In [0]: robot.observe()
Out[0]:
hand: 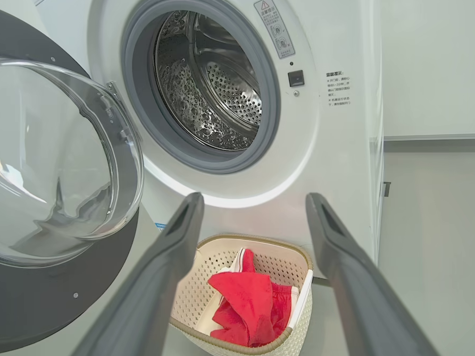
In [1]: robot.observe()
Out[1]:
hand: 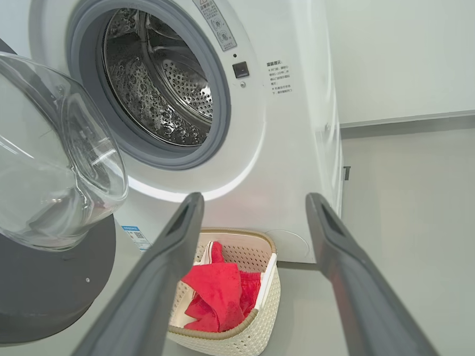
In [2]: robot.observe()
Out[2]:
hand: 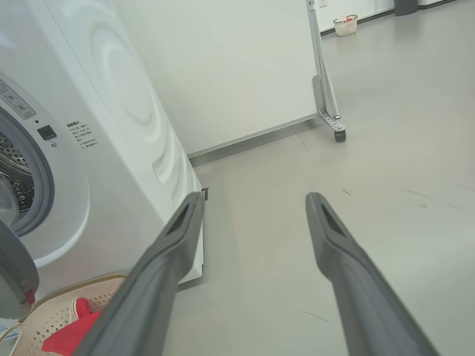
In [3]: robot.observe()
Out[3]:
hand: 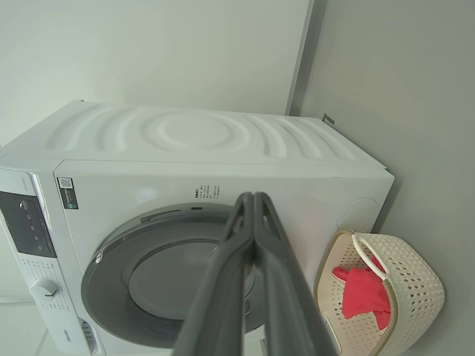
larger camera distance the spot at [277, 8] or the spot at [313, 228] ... The spot at [277, 8]
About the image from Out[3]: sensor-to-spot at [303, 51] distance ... 104.3 centimetres
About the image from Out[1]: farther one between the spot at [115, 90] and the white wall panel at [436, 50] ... The white wall panel at [436, 50]
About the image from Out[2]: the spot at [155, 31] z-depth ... 94.2 centimetres
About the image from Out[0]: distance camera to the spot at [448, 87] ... 79.6 centimetres
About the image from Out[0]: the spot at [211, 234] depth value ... 65.7 centimetres
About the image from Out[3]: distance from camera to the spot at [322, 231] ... 55.4 centimetres
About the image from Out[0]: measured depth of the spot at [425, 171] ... 84.9 centimetres
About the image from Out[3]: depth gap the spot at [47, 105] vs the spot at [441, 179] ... 46.0 centimetres
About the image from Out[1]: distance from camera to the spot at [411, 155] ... 89.6 centimetres
